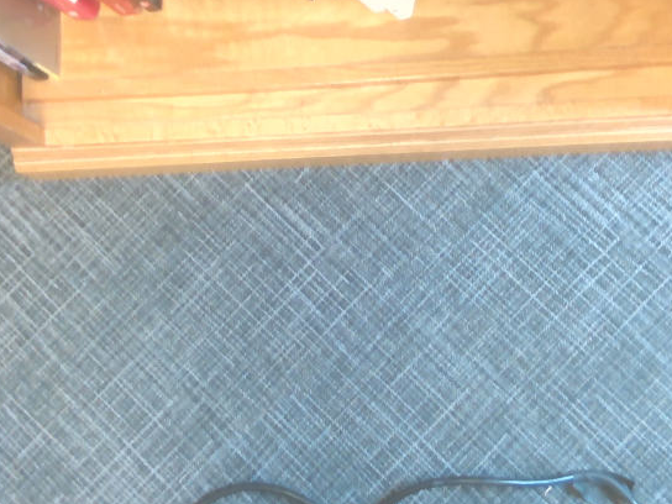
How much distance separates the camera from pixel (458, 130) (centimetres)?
I'd estimate 82.8 cm.

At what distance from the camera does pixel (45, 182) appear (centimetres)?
Roughly 86.2 cm from the viewpoint.

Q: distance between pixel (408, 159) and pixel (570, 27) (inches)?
Approximately 8.6 in.

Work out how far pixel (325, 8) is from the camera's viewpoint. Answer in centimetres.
Maybe 84.6 cm.

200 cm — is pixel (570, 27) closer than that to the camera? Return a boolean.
true

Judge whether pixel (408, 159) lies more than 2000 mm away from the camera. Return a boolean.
false

